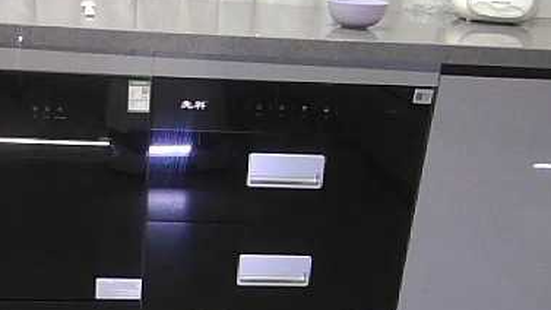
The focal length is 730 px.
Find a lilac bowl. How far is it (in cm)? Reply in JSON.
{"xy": [358, 10], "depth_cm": 154.6}
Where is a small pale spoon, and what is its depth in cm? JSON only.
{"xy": [88, 6], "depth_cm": 161.3}
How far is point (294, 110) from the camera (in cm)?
148.2
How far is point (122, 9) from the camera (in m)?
1.67
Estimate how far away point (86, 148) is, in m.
1.45
